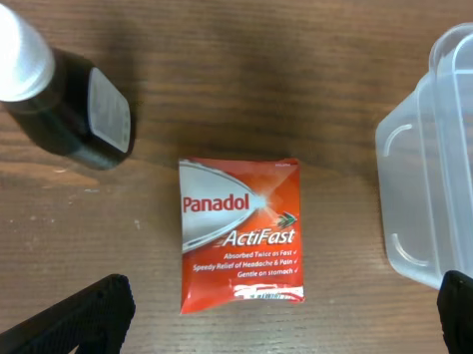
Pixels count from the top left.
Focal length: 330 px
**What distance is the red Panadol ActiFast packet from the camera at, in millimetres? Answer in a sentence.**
Seen from the camera, the red Panadol ActiFast packet lies at a depth of 177 millimeters.

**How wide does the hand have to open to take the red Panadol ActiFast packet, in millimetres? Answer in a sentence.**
The real width of the red Panadol ActiFast packet is roughly 65 millimeters.

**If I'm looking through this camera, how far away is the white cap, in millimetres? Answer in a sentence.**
The range from the camera to the white cap is 105 millimeters.

